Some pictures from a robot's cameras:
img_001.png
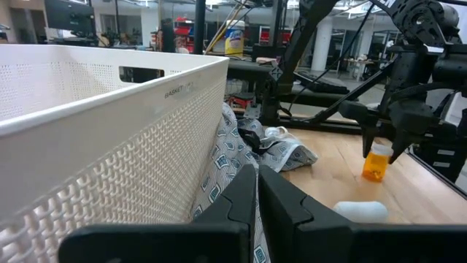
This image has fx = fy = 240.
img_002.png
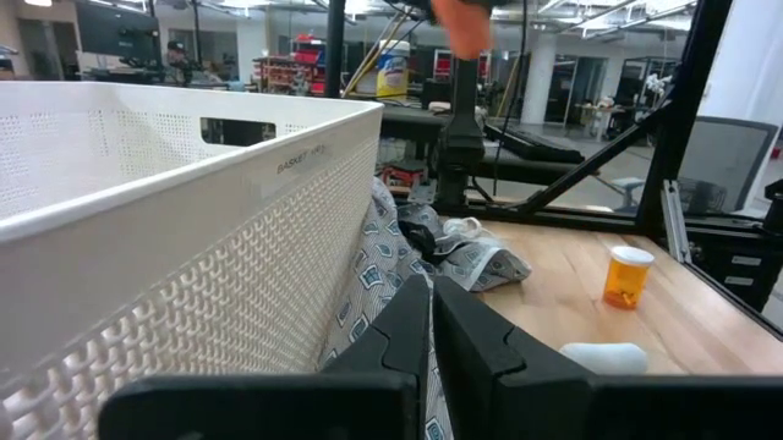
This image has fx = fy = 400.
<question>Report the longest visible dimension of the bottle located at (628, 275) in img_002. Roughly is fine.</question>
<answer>Roughly 8 centimeters at its longest.</answer>
